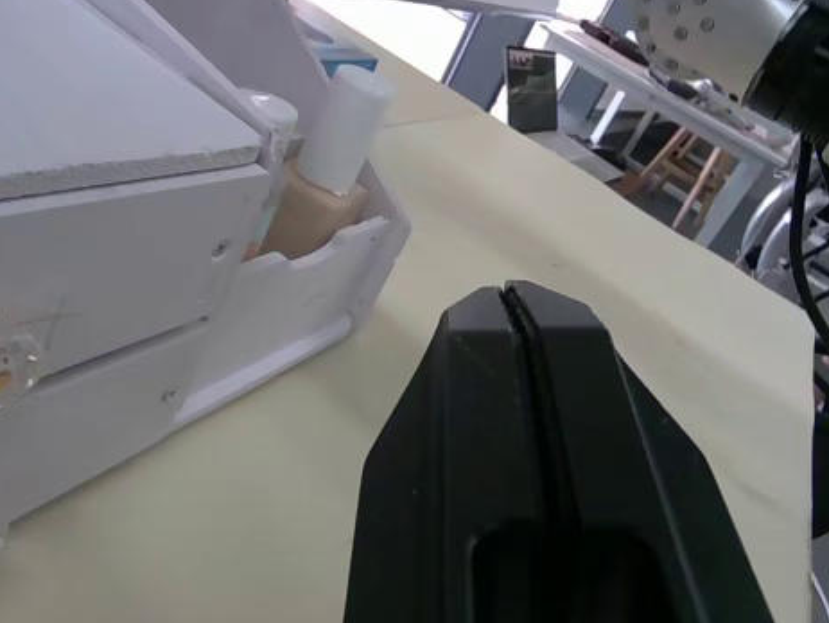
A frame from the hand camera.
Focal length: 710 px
(1) Along the viewing direction, how far away is the white cap at x=343, y=131? Use centimetres. A rough figure will do. Don't use digits.
Solution: twenty-seven centimetres
(2) Exceeds 1 centimetre in width: the white cap at x=343, y=131?
Solution: yes
(3) What's the camera's distance to the beige foundation bottle? Use centimetres. A rough figure will do. Don't use digits.
Solution: twenty-eight centimetres
